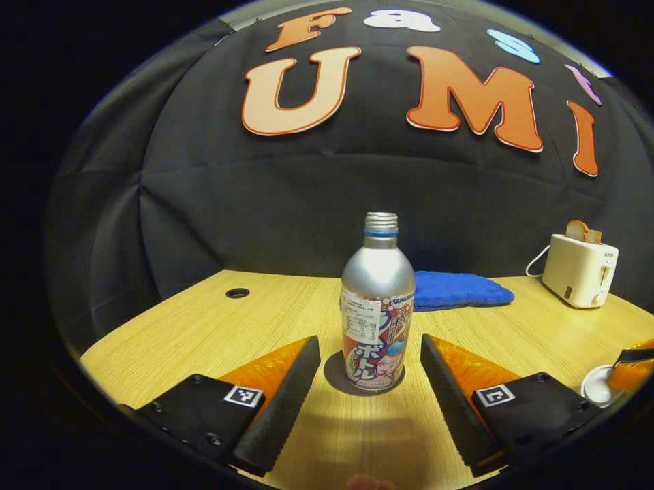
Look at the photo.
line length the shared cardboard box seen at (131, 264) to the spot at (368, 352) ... No shared cardboard box in view.
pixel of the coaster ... (335, 373)
